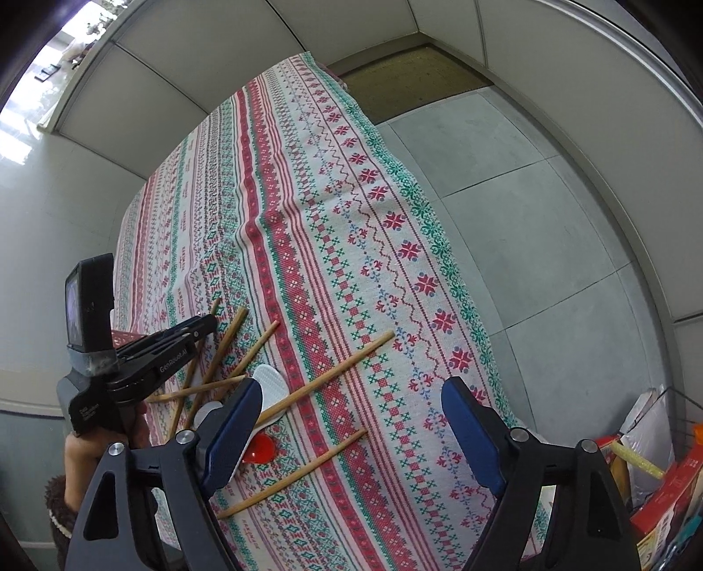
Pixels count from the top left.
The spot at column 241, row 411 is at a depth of 9 cm.
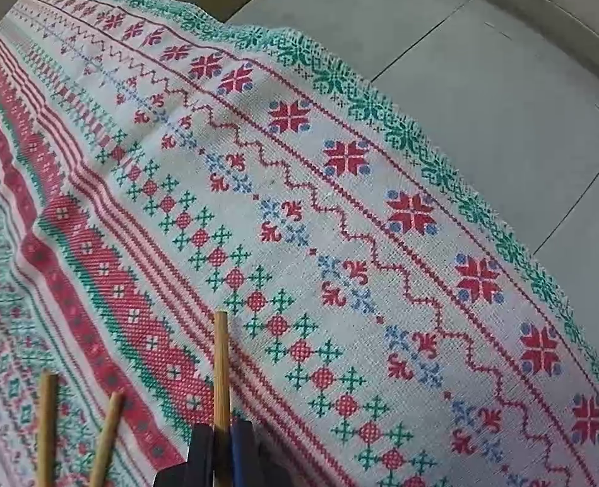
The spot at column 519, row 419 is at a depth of 9 cm.
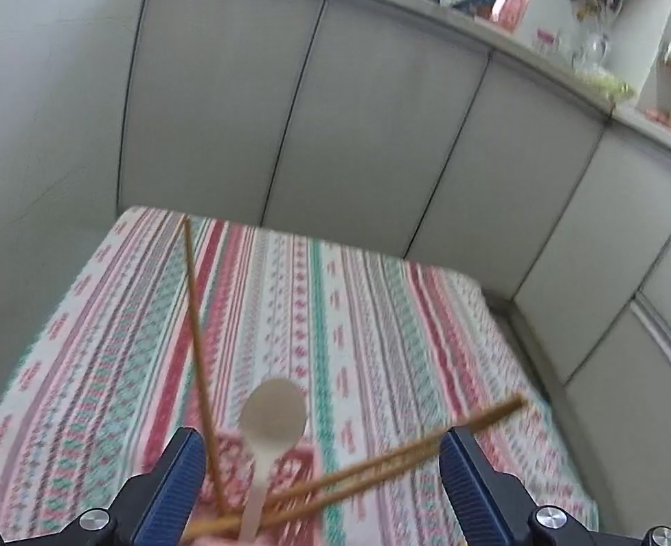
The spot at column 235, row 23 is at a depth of 81 cm.
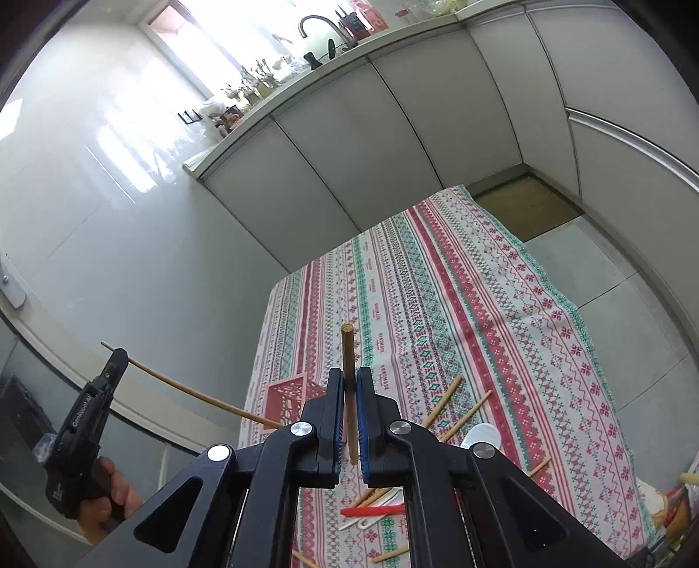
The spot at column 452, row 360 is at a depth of 34 cm.
